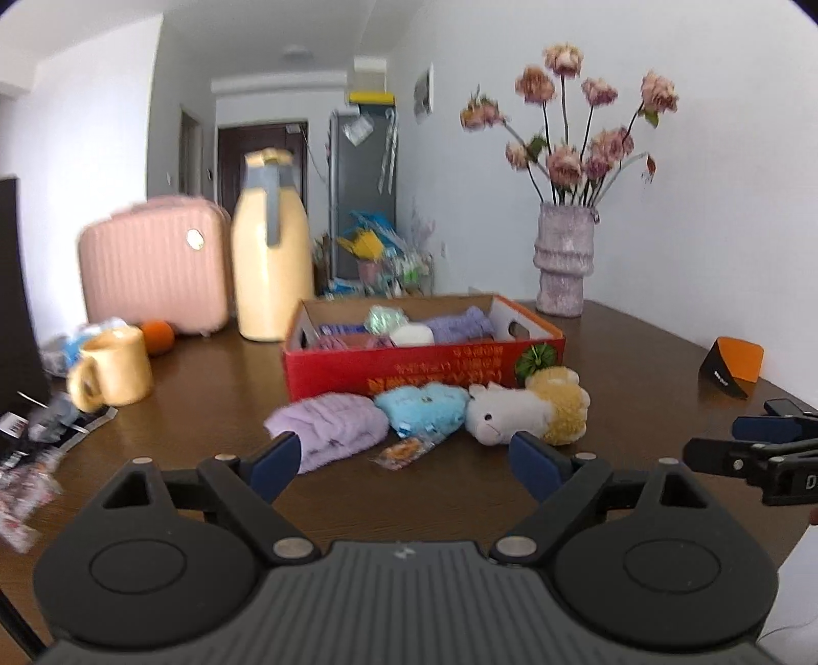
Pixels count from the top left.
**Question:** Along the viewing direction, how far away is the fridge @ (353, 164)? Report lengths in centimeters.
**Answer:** 295.2 centimeters

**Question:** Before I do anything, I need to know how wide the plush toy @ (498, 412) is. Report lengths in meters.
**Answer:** 0.051 meters

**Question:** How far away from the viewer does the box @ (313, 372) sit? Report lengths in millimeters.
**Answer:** 389 millimeters

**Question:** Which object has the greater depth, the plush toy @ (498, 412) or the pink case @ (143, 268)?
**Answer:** the pink case

